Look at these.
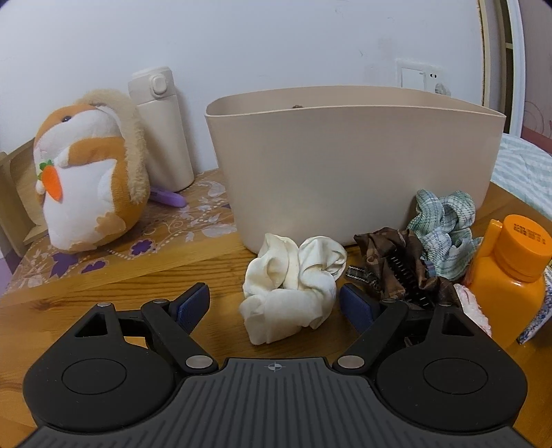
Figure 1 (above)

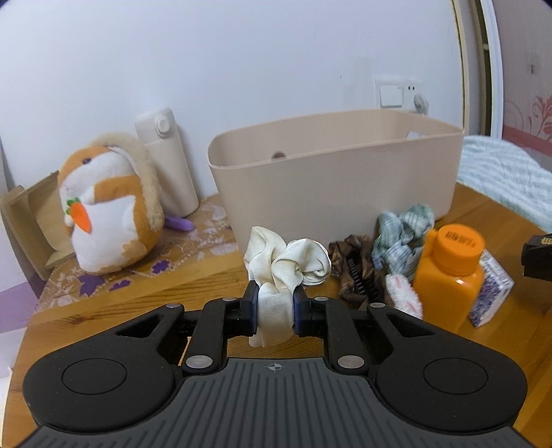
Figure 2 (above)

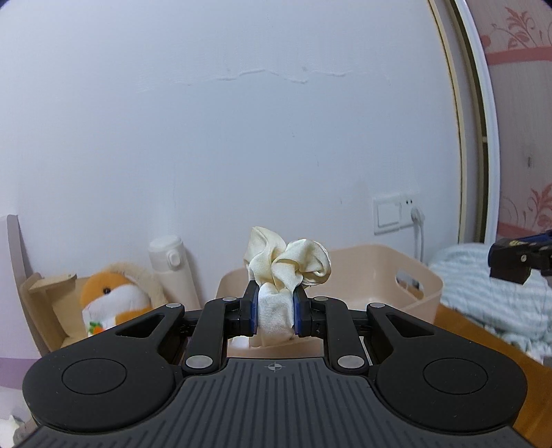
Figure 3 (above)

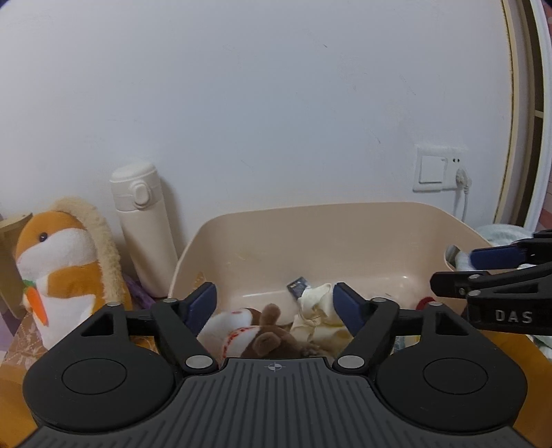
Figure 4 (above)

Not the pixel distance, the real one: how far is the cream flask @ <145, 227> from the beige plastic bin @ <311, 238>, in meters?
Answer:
0.201 metres
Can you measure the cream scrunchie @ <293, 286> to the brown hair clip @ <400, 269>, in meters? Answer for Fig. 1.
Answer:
0.061 metres
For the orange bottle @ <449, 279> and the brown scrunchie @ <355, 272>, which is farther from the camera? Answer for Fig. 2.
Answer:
The brown scrunchie
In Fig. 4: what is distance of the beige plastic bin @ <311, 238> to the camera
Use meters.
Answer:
0.310 metres
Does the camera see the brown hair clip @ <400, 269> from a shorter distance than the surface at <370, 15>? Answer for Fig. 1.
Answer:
Yes
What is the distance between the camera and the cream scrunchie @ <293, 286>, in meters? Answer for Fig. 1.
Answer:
0.139 metres
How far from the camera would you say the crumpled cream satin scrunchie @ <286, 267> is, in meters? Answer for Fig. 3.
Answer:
0.135 metres
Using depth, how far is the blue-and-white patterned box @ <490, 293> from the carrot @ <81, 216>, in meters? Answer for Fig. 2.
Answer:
0.408 metres
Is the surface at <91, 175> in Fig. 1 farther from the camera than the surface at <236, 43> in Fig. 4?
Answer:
No
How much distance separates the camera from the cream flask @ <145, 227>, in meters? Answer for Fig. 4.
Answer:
0.282 metres
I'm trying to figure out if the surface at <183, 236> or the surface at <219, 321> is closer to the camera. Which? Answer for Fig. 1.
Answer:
The surface at <219, 321>
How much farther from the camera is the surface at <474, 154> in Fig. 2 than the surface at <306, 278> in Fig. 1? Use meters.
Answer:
0.289 metres
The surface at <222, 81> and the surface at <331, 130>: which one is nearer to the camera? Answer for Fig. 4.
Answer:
The surface at <222, 81>
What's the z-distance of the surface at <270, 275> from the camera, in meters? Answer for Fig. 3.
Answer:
0.136 metres
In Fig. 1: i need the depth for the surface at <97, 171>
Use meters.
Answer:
0.197 metres
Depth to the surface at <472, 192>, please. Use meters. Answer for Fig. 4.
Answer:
0.481 metres
